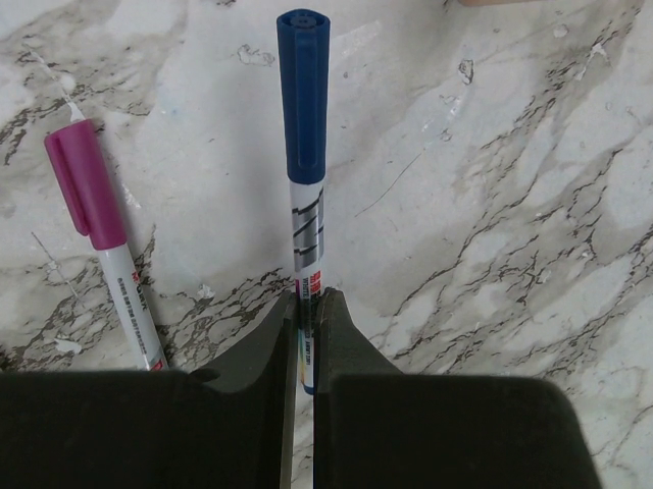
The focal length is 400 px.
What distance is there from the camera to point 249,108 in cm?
14.0

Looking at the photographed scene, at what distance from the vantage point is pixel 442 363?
0.189m

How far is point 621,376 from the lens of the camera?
0.215 metres

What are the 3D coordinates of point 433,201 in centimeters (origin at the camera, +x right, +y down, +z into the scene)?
(4.2, -2.0, 16.4)

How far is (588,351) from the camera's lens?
0.205 metres

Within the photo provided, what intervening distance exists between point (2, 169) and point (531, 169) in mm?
197

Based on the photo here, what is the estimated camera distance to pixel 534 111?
0.529ft

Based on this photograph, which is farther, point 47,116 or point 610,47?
point 610,47

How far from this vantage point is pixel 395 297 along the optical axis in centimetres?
17.3

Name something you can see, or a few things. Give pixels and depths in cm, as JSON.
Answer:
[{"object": "blue cap", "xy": [303, 97], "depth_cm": 8.8}, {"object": "purple cap", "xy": [86, 185], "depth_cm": 12.7}, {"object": "pen", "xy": [305, 229], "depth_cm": 11.2}]

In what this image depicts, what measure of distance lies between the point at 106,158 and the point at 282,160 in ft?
0.196

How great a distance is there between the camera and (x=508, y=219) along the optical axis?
0.569 ft

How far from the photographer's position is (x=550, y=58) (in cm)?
15.6

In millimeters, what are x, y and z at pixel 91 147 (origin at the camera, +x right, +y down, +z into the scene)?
(-76, -33, 126)

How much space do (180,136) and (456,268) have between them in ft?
0.404

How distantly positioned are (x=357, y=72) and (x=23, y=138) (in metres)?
0.114

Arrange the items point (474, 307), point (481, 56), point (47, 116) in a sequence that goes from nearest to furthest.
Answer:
point (47, 116) → point (481, 56) → point (474, 307)
